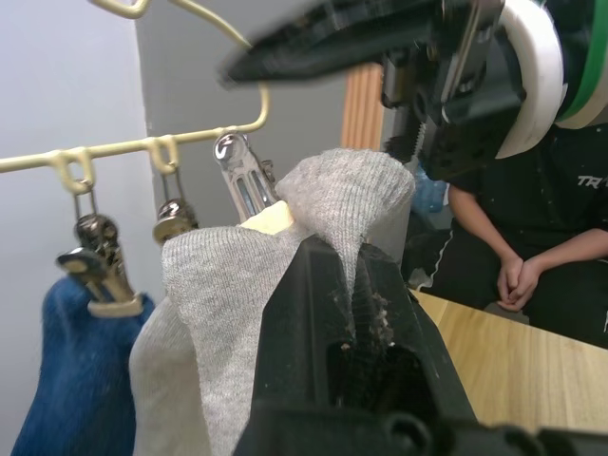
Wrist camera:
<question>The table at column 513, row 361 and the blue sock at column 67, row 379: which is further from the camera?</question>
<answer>table</answer>
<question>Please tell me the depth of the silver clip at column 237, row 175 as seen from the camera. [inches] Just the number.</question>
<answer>5.9</answer>
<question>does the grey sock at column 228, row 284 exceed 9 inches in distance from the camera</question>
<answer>no</answer>
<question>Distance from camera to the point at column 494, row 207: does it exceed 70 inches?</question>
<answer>no</answer>
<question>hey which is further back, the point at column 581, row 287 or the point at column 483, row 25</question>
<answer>point at column 581, row 287</answer>
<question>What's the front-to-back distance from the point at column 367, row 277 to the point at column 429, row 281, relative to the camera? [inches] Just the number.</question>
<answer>37.4</answer>
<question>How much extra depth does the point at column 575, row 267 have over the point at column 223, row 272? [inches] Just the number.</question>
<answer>32.5</answer>
